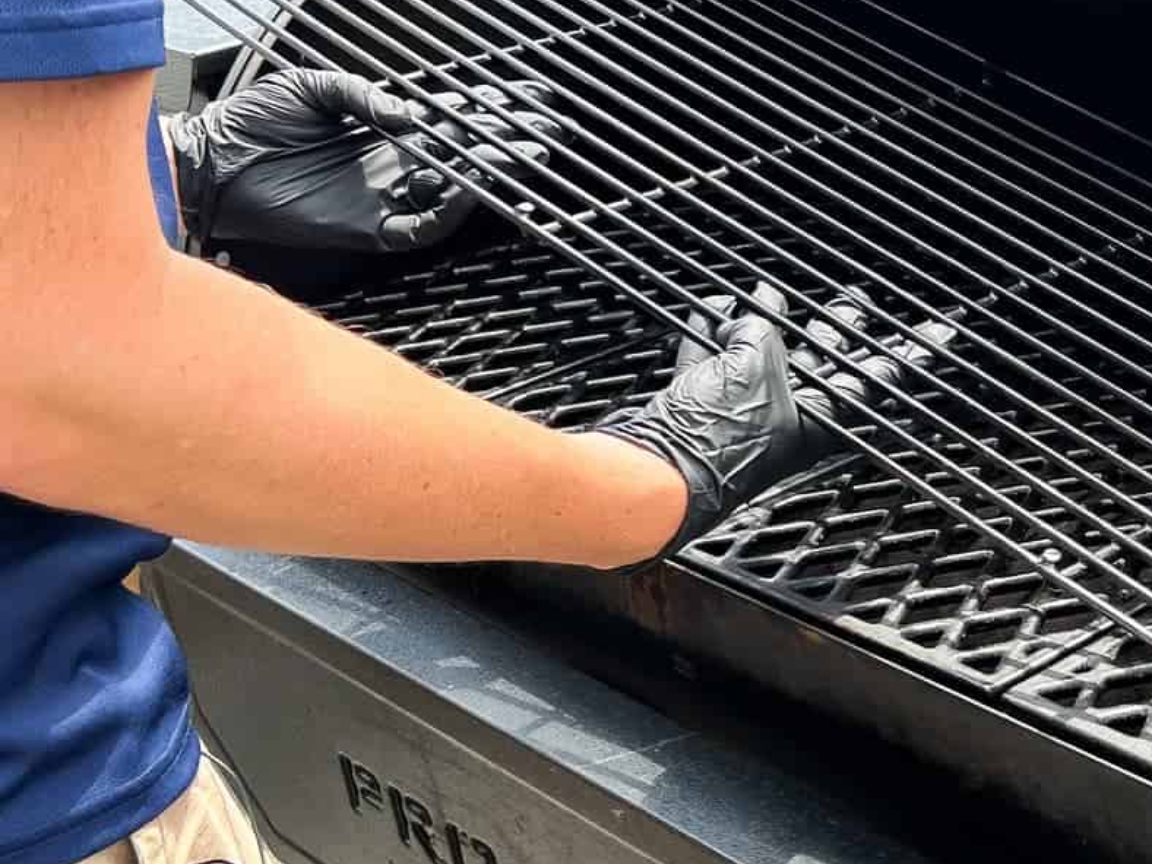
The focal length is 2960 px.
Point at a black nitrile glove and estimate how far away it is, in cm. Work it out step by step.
Pixel: (331, 165)
Opposite edges: (179, 170), (544, 155)
Size in pixels = sqrt((544 - 179)**2 + (170 - 155)**2) = 365 px
Physical size ~ 19.6 cm
Depth = focal length * physical size / size in pixels = 2960 * 19.6 / 365 = 158.9 cm
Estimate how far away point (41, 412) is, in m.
1.099
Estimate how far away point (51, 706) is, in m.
1.215
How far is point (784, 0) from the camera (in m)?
1.701
